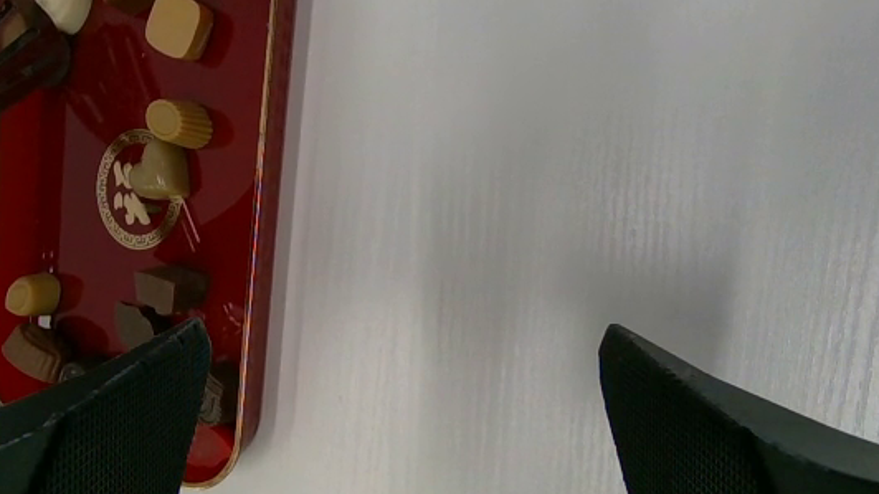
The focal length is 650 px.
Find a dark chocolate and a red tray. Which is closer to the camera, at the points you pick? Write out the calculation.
Dark chocolate: pixel (174, 289), depth ≈ 26.3 cm
Red tray: pixel (53, 220), depth ≈ 32.2 cm
Depths: 26.3 < 32.2
Answer: dark chocolate
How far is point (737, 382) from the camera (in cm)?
19.4
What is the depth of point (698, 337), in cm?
19.8
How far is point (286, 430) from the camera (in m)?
0.268
